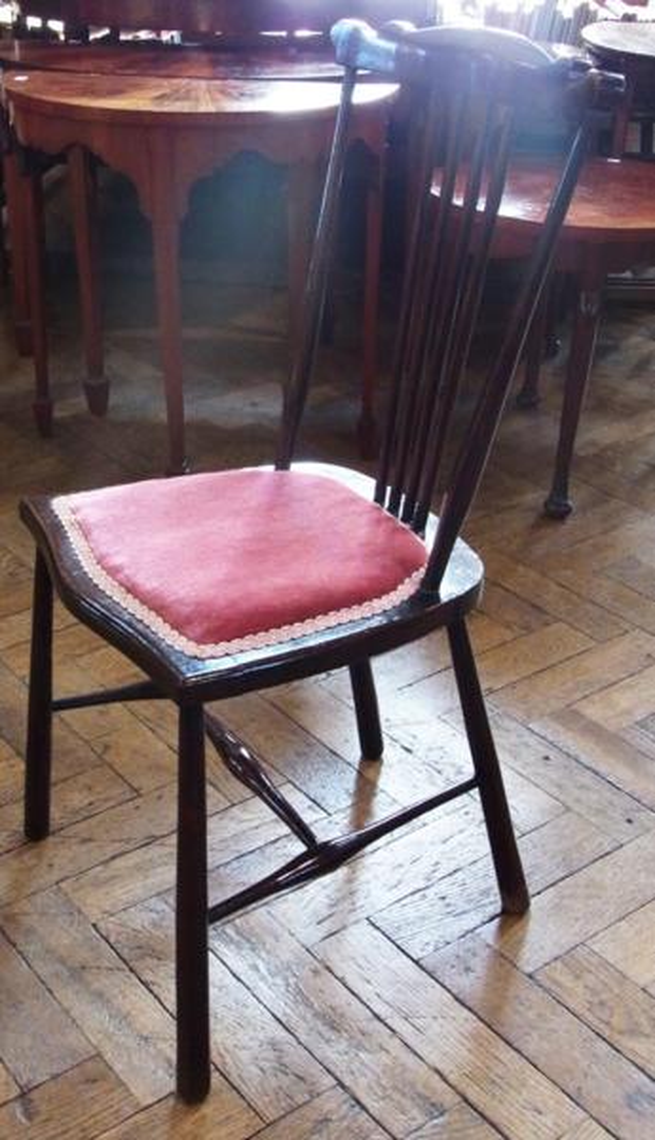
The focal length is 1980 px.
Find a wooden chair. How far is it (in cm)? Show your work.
Pixel: (318, 523)
Edge pixels: (181, 1093), (507, 67)
Apparent size = sqrt((507 - 181)^2 + (1093 - 67)^2) = 1077 px
Physical size: about 103.5 cm
Depth = focal length * physical size / apparent size = 1980 * 103.5 / 1077 = 190.3 cm
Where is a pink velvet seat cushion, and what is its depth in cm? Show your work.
Pixel: (240, 557)
Edge pixels: (73, 546), (422, 565)
Apparent size = sqrt((422 - 73)^2 + (565 - 546)^2) = 350 px
Physical size: about 33.8 cm
Depth = focal length * physical size / apparent size = 1980 * 33.8 / 350 = 191.2 cm
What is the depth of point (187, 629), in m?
1.80
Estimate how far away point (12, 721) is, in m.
2.40
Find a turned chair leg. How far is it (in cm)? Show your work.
Pixel: (190, 911)
Edge pixels: (190, 705), (194, 1101)
Apparent size = sqrt((194 - 190)^2 + (1101 - 705)^2) = 396 px
Physical size: about 36.5 cm
Depth = focal length * physical size / apparent size = 1980 * 36.5 / 396 = 182.5 cm
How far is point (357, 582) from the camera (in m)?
1.88
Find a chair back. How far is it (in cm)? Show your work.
Pixel: (450, 249)
Edge pixels: (428, 586), (485, 33)
Apparent size = sqrt((485 - 428)^2 + (586 - 33)^2) = 556 px
Physical size: about 53.6 cm
Depth = focal length * physical size / apparent size = 1980 * 53.6 / 556 = 190.9 cm
